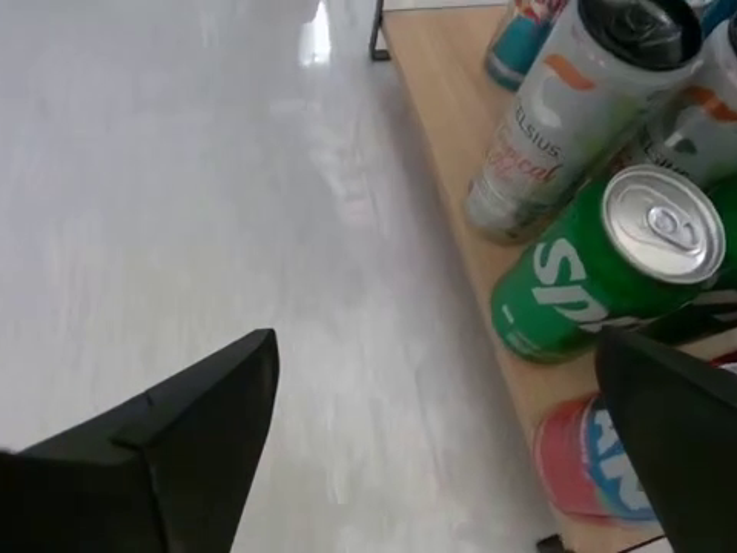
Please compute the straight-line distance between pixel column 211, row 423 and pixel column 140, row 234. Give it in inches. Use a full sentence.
distance from pixel column 211, row 423 to pixel column 140, row 234 is roughly 12.1in
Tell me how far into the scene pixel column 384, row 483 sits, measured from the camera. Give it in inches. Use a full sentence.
Measured from the camera, pixel column 384, row 483 is 11.8in away.
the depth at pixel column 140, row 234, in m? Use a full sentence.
Pixel column 140, row 234 is at a depth of 0.350m.
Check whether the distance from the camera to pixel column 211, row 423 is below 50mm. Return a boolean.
False
